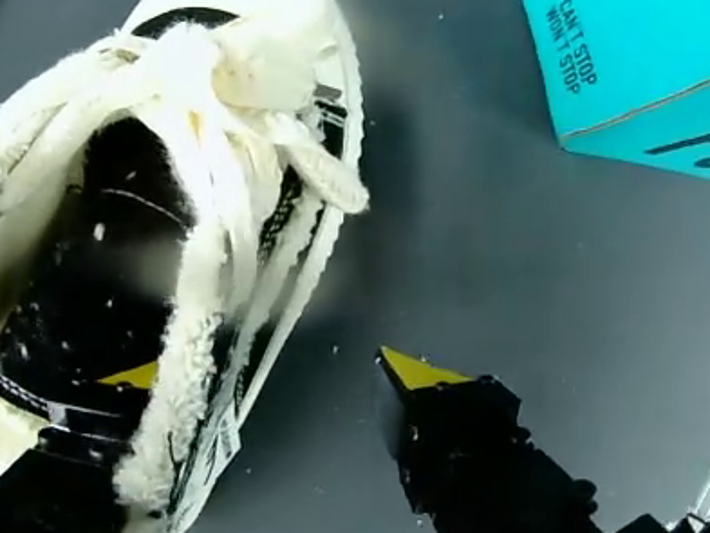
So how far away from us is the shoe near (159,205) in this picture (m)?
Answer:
About 0.083 m.
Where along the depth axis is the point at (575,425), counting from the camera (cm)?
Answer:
Around 18.7 cm.
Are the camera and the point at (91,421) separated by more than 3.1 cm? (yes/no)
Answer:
yes
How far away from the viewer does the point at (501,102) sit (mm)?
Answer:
I'd estimate 165 mm.
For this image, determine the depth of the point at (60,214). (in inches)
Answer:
Its depth is about 3.0 in.
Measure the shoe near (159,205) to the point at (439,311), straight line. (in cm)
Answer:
The distance is about 12.1 cm.
